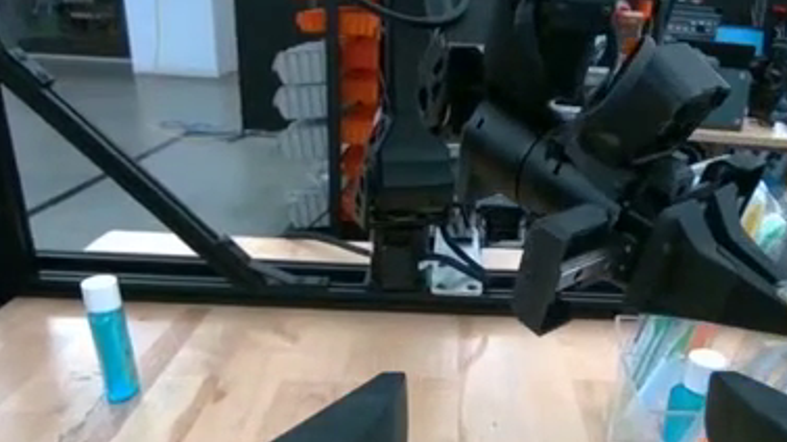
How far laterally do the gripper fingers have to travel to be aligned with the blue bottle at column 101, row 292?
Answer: left by 280 mm
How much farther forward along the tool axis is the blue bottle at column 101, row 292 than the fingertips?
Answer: 333 mm
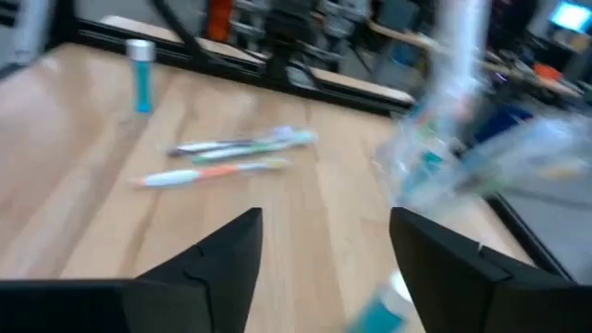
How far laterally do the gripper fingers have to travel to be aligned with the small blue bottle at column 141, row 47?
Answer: left by 205 mm
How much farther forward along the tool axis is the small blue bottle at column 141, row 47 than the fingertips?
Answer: 300 mm
